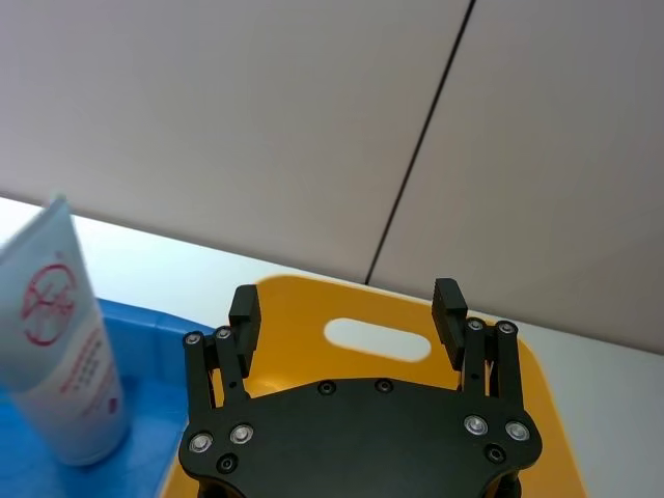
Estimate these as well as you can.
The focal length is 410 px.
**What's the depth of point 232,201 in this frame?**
About 15.3 inches.

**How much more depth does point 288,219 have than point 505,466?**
About 11.7 inches.

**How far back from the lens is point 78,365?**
About 7.8 inches.

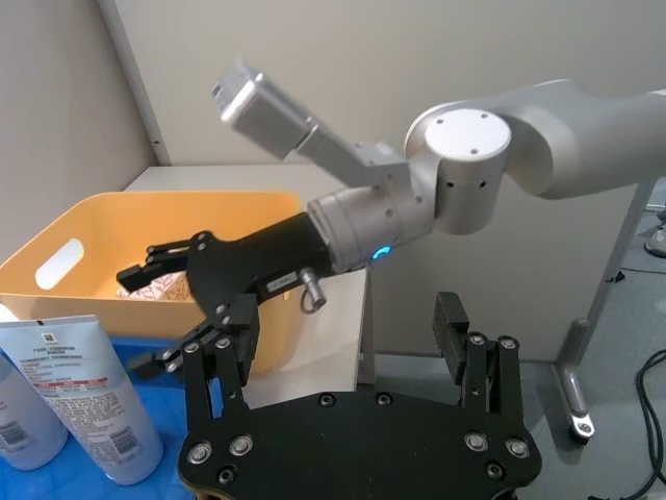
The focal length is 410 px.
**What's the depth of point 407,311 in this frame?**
About 42.8 inches.

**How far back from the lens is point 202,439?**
About 4.5 inches.

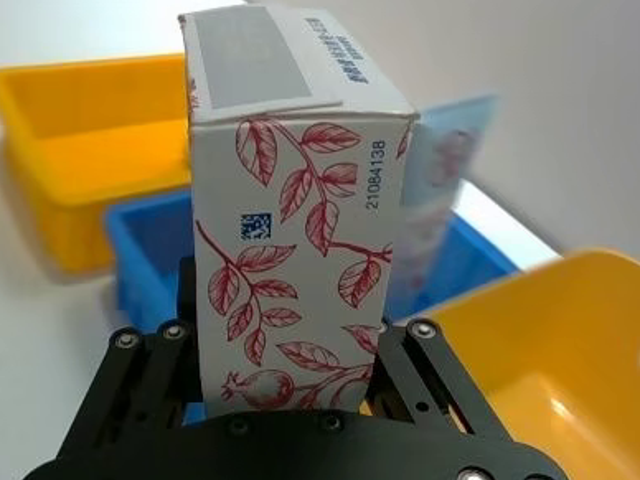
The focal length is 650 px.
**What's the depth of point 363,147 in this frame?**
About 4.2 inches.

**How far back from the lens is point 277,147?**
About 4.1 inches.

